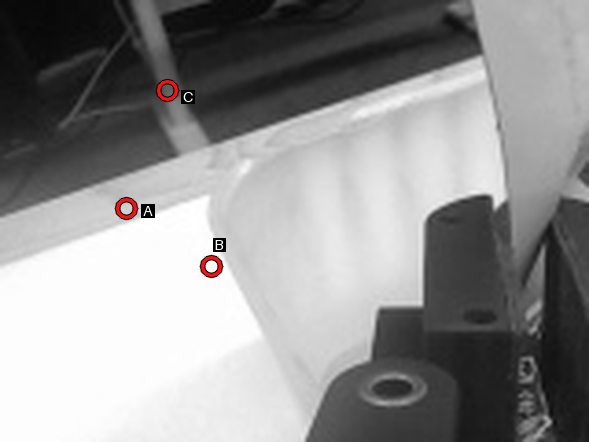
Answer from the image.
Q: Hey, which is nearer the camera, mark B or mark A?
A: Mark B
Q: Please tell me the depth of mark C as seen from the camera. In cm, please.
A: About 168 centimetres
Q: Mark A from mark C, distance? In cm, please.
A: About 133 centimetres
